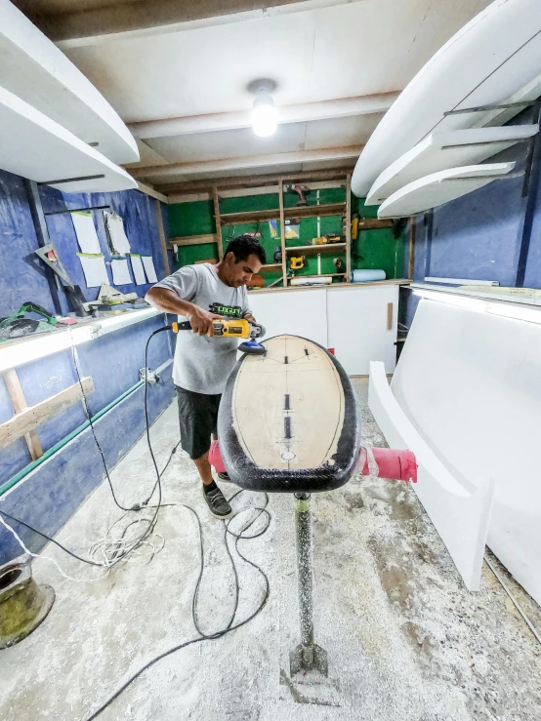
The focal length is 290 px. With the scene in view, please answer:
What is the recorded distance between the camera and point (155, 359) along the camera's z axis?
328cm

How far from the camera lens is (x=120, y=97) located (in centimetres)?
200

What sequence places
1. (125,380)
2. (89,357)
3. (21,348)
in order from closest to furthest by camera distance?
(21,348) → (89,357) → (125,380)

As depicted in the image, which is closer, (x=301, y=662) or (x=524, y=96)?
(x=301, y=662)

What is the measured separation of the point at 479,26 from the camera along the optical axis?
114 centimetres

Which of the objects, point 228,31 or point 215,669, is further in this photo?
point 228,31

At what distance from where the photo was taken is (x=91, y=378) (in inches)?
82.4

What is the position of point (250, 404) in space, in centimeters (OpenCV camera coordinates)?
(-8, 18, 120)

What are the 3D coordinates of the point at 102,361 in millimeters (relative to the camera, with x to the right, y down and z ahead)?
(-1362, 8, 2322)

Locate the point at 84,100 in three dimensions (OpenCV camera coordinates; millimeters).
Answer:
(-957, -1337, 1479)

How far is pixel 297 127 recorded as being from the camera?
2609mm

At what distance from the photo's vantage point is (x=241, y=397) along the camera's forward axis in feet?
4.12

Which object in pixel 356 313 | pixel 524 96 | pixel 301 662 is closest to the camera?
pixel 301 662

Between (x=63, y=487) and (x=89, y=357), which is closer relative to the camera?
(x=63, y=487)

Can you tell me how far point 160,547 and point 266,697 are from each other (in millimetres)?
847

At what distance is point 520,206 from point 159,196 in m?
3.75

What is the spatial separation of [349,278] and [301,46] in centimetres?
254

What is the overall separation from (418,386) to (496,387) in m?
0.80

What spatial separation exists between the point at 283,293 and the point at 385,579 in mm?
2944

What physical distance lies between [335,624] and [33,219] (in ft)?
9.06

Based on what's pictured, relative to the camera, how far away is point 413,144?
6.89ft

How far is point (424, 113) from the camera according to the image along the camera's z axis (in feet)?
5.61

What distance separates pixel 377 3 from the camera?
4.66 feet
